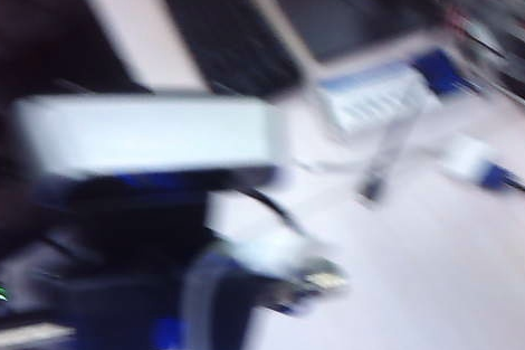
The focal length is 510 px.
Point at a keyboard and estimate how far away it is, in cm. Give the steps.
Position in the image: (240, 56)
Edge pixels: (194, 56), (264, 19)
Apparent span = sqrt((264 - 194)^2 + (56 - 19)^2) = 79 px
Real span: about 12.9 cm
Distance = focal length * real span / apparent span = 510 * 12.9 / 79 = 83.3 cm
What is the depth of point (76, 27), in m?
0.21
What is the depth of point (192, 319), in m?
0.19
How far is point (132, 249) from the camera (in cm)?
19.9
